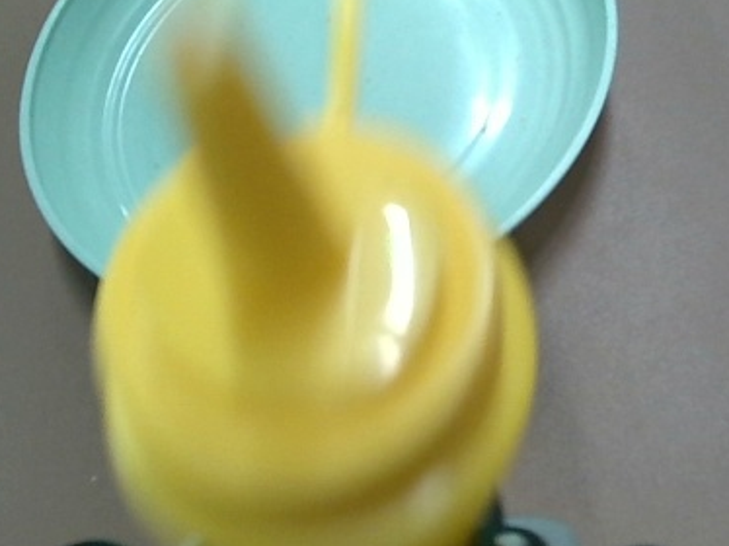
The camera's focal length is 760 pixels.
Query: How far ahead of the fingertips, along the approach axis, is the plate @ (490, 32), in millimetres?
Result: 114 millimetres.
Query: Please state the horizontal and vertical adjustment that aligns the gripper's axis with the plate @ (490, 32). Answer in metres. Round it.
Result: Right: 0.03 metres, up: 0.11 metres.
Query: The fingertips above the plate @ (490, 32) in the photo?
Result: No.
